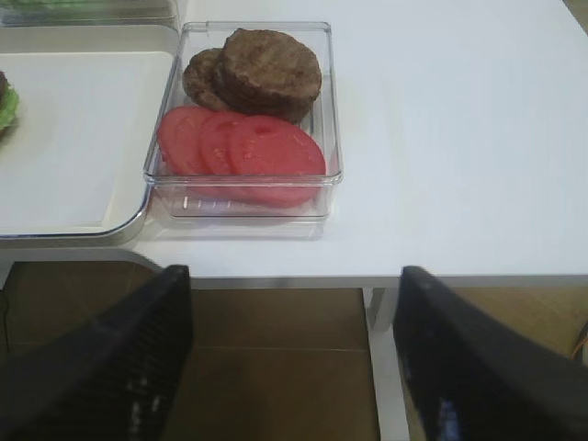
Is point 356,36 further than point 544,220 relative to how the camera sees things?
Yes

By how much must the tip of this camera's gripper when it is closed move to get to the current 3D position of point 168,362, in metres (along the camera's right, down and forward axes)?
(-0.028, 0.010, -0.021)

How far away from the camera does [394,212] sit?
0.34m

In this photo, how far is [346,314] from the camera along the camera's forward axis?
3.741ft

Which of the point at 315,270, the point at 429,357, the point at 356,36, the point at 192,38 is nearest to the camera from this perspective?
the point at 429,357

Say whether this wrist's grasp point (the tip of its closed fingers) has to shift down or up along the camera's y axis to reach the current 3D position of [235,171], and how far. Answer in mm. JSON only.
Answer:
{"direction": "up", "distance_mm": 50}

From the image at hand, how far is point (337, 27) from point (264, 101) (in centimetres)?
19.8

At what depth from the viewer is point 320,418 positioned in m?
1.00

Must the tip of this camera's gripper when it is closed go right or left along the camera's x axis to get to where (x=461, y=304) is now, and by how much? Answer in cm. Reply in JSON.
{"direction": "right", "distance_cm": 3.5}

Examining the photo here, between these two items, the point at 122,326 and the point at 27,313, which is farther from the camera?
the point at 27,313

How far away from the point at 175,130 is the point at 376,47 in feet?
0.85

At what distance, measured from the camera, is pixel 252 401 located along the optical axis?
1024mm

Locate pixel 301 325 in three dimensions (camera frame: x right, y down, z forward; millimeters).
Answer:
(13, 299, 1128)

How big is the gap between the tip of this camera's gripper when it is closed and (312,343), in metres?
1.03

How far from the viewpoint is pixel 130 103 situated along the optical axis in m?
0.42

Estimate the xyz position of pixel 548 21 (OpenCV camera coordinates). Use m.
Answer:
(0.288, -0.211, 0.516)

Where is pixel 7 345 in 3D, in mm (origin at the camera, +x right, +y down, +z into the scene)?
(-692, 334, 1084)

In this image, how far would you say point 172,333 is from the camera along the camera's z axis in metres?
0.10

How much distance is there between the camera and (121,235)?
0.31 m

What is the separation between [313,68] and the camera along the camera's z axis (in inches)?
15.24

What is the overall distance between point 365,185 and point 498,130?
0.14m

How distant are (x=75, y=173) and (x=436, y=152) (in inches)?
11.74

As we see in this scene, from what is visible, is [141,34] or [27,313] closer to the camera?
[141,34]

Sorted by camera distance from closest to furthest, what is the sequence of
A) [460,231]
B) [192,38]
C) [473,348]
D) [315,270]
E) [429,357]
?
[473,348] → [429,357] → [315,270] → [460,231] → [192,38]

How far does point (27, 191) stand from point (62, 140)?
5.8 centimetres

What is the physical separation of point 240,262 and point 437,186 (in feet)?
0.55

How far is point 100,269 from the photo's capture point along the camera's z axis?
1198 millimetres
